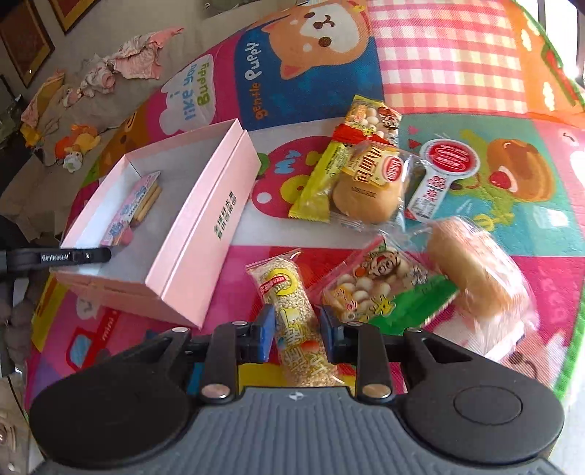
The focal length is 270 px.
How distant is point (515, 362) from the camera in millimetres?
122

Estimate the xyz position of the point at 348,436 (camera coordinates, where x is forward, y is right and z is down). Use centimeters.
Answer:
(4.2, 1.0, 3.6)

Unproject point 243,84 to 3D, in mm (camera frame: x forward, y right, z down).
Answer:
(330, -74, -229)

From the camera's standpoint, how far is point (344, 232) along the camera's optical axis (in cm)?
22.0

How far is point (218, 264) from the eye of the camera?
8.86 inches

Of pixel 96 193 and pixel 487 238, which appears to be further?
pixel 96 193

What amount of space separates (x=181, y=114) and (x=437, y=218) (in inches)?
15.73

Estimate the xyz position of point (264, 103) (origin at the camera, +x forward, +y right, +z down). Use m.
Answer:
(0.334, -0.043, -0.196)

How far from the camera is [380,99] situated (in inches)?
11.24

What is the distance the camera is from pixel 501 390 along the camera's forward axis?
0.149ft

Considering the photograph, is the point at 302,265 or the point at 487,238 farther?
the point at 302,265

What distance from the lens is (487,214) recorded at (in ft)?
0.630

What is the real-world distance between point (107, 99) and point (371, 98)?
1438mm

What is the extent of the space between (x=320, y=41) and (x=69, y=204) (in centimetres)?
105.9

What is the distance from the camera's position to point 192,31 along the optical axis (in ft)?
2.516

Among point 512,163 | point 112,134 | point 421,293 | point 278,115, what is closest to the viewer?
point 421,293

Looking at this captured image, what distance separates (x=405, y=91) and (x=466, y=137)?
93mm

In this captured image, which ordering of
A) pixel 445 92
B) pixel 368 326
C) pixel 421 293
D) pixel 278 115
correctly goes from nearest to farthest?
pixel 368 326
pixel 421 293
pixel 445 92
pixel 278 115

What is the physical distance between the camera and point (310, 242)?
22.4cm

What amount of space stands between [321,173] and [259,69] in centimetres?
20.6

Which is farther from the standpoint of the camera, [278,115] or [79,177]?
[79,177]

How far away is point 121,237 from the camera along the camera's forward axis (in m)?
0.276

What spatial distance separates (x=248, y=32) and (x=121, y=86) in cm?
110.8
